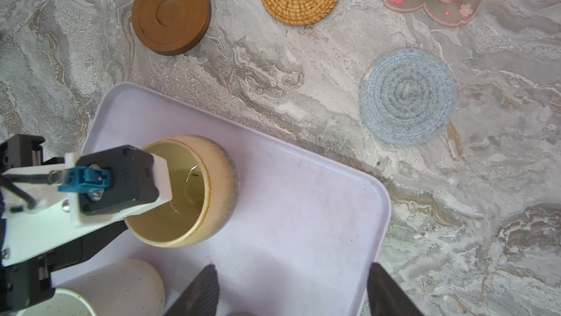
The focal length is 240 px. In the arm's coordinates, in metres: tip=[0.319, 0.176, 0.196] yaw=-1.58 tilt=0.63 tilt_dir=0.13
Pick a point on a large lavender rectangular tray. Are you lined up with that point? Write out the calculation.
Large lavender rectangular tray: at (298, 215)
Going straight down, the gripper lands at: (305, 219)
Gap right in the picture: about -0.008 m
Gap up in the picture: about 0.004 m
Picture right, in the arm's axes = (cos(yaw), sin(yaw)) = (cos(-1.58), sin(-1.58)) = (-0.009, -1.000)
Picture up, in the arm's axes = (-sin(yaw), cos(yaw)) = (1.000, -0.009)
Move = gap right * picture right + gap up * picture up = -0.008 * (-0.009, -1.000) + 0.004 * (1.000, -0.009) = (0.004, 0.008) m
New position = tip + move = (0.319, 0.176) + (0.004, 0.008) = (0.323, 0.184) m
Length of the move = sqrt(0.004^2 + 0.008^2) = 0.009 m
Lined up (within 0.02 m)? 0.009 < 0.02, so yes
